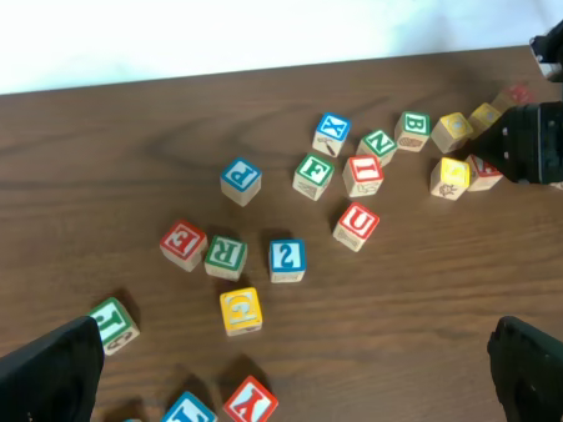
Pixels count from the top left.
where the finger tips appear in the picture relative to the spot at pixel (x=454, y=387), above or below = above
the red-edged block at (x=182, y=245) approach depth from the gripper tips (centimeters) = 22.5
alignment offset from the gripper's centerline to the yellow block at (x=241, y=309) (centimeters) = 4.1 left, 15.4 down
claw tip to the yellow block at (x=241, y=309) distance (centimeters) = 24.4
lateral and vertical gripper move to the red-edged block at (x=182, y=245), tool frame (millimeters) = 94 left, 119 down
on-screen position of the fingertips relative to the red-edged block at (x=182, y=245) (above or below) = below
